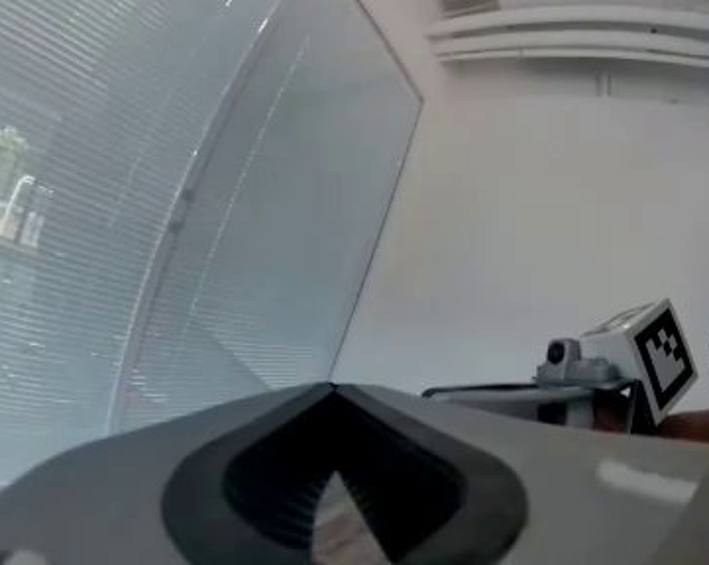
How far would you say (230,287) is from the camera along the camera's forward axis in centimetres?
103.6

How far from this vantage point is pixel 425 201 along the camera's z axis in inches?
66.03

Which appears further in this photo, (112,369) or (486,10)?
(486,10)

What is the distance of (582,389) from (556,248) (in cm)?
151.0

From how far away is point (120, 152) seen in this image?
2.041 feet

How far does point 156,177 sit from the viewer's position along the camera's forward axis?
72.4cm

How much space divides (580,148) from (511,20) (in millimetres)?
903

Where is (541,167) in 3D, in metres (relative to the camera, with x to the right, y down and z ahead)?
(1.069, -0.615, 1.458)

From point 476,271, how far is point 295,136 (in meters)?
1.110

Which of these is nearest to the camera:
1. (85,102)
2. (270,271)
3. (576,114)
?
(85,102)

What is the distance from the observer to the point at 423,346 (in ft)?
5.055

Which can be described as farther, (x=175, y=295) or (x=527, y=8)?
(x=527, y=8)

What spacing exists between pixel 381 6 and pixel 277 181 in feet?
3.869

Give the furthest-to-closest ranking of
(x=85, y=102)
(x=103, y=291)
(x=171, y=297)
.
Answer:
(x=171, y=297) > (x=103, y=291) > (x=85, y=102)

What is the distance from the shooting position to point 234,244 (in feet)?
3.283

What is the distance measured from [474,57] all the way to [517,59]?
1.151 ft

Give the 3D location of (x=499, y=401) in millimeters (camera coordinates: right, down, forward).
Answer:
(88, 74, 172)

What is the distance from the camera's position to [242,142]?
2.959 ft

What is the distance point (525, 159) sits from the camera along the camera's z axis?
149.9cm

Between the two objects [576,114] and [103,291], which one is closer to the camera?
[103,291]

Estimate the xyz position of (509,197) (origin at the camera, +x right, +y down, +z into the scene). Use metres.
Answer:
(0.864, -0.449, 1.503)

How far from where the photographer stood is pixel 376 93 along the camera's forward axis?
1.358 m

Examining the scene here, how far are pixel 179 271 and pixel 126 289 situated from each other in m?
0.175
